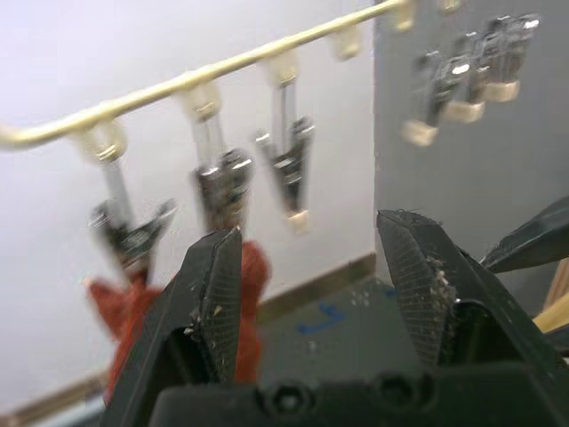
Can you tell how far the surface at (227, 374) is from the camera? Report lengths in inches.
2.9 in.
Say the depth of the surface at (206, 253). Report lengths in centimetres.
8.1 cm.
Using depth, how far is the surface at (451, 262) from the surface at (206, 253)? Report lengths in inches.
2.1 in.
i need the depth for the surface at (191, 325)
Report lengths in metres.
0.064 m.
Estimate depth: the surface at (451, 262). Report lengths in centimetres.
7.0 cm.
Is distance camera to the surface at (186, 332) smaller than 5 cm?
No.
